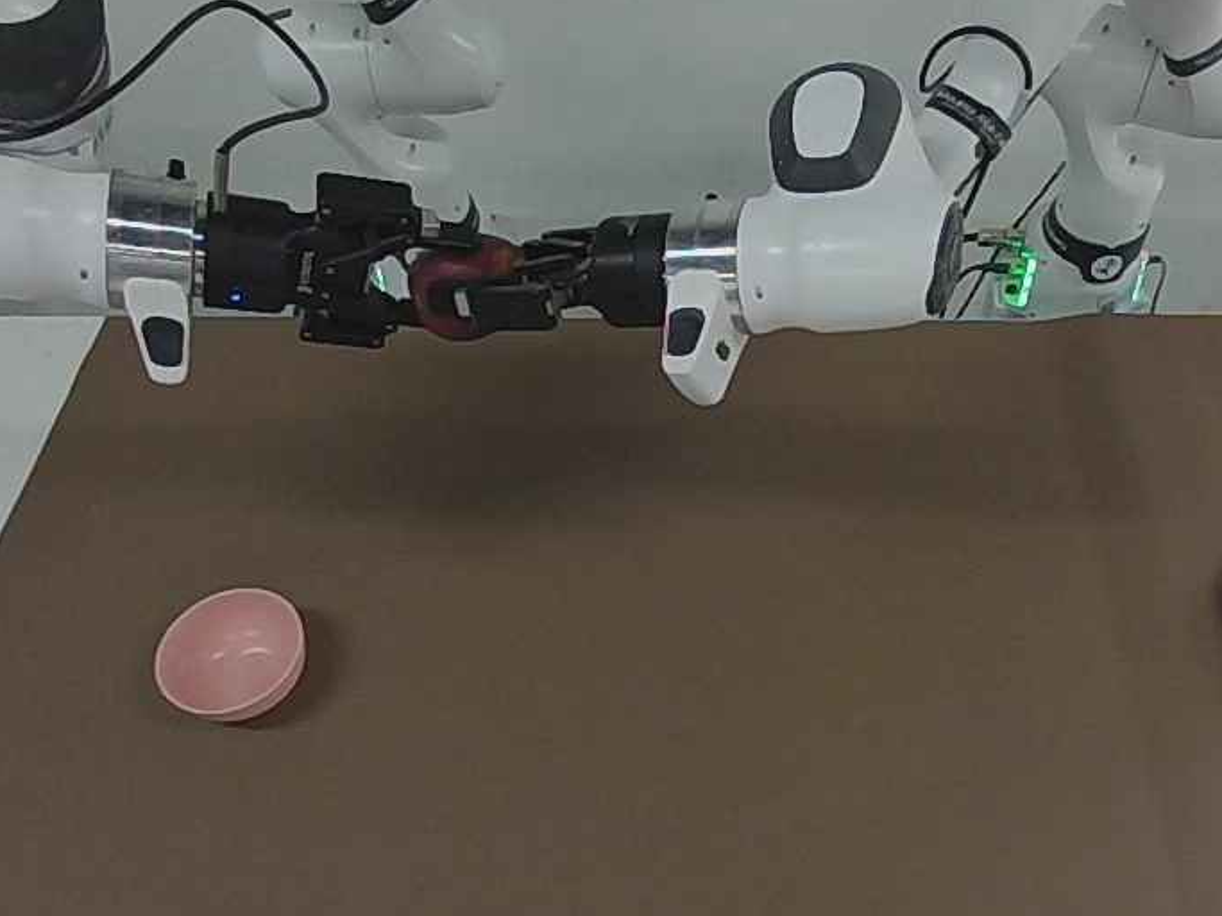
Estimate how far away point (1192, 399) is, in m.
1.172
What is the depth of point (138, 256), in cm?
65.8
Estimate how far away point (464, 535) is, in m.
1.069
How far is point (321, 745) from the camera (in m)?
0.934
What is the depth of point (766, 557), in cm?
105.9
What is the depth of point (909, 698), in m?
0.969
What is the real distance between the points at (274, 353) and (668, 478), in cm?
46.9
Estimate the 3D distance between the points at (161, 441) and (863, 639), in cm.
74.5
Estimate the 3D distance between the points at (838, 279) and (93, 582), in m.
0.785
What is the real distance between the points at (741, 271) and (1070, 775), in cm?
52.6
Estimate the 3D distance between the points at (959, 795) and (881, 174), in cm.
51.5
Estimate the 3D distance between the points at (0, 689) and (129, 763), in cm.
15.0
